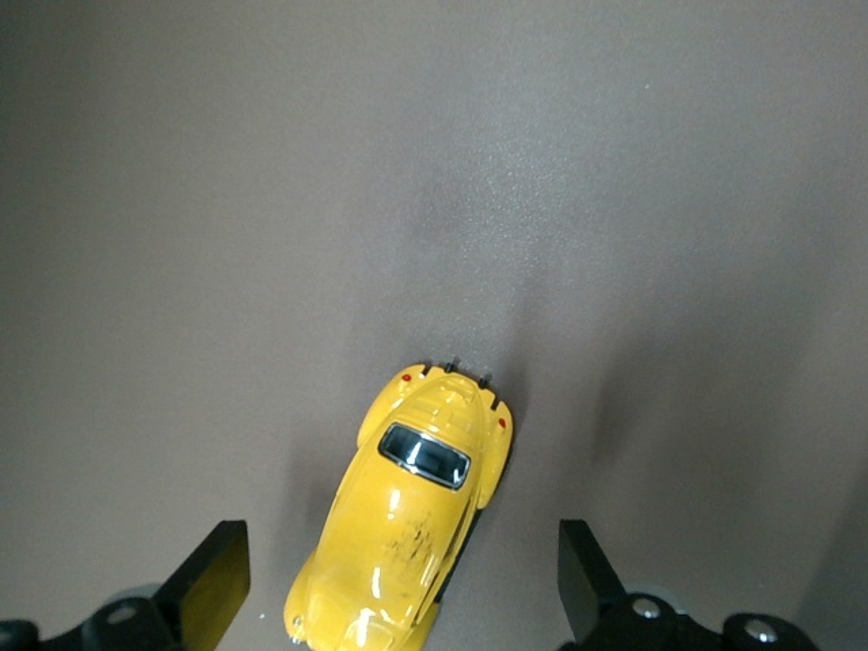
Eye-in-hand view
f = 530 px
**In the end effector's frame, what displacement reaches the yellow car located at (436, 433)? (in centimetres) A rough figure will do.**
right: 1; up: 3; back: 0

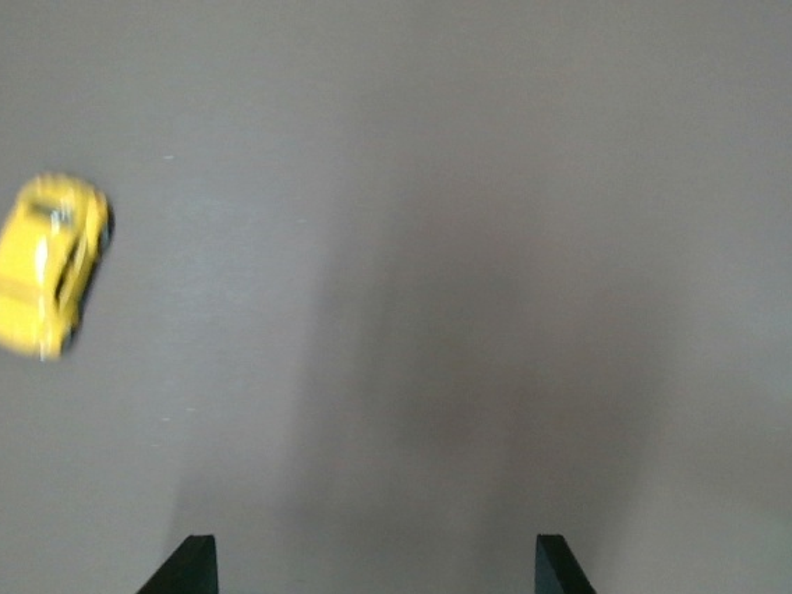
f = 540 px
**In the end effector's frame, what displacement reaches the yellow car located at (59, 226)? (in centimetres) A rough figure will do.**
left: 20; up: 12; forward: 17

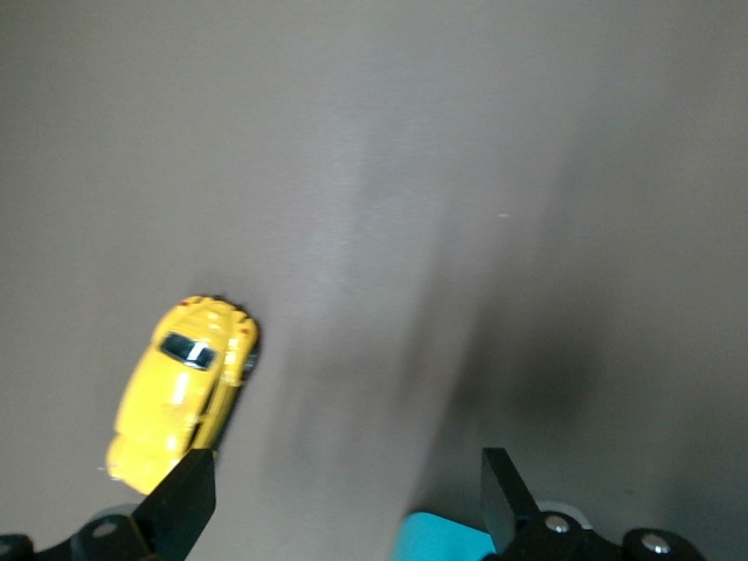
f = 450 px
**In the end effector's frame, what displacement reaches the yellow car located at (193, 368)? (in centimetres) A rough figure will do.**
left: 8; up: 2; forward: 5

